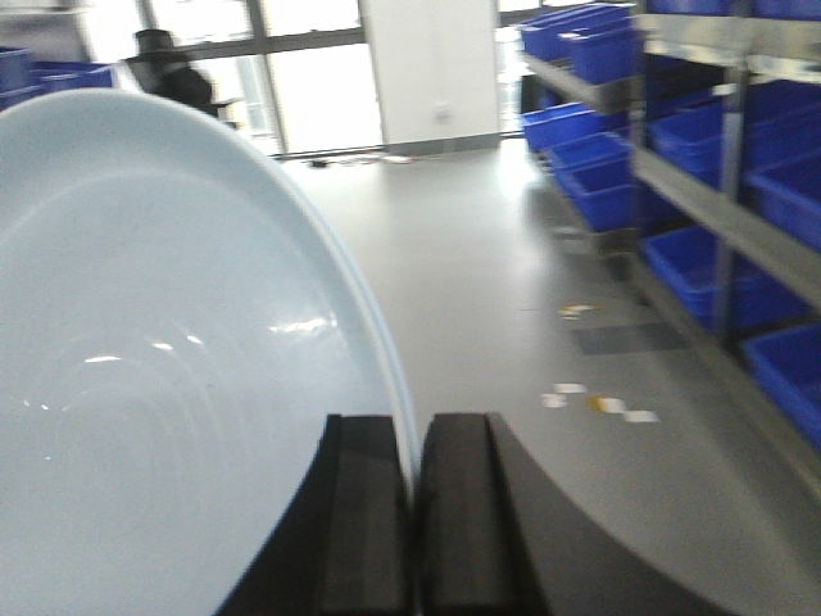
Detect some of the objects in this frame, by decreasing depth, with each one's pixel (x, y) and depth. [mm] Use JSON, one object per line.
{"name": "blue plastic bin", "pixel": [602, 194], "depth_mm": 2347}
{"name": "blue plastic bin", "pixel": [685, 259], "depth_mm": 2105}
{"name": "blue plastic bin", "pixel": [785, 365], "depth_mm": 1495}
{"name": "blue plastic bin", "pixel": [788, 194], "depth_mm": 1256}

